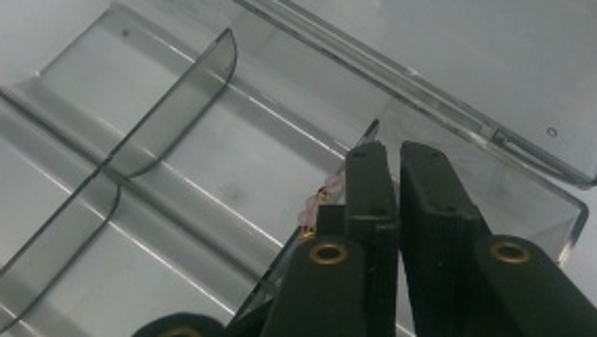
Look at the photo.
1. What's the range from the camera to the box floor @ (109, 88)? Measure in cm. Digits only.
17.4
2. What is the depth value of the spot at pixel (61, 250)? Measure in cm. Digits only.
14.7
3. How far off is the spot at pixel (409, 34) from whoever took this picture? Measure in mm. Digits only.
176
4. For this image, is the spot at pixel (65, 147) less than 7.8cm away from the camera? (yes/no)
No.
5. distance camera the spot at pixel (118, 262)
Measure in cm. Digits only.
15.4
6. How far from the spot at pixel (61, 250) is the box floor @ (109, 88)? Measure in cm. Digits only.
6.1
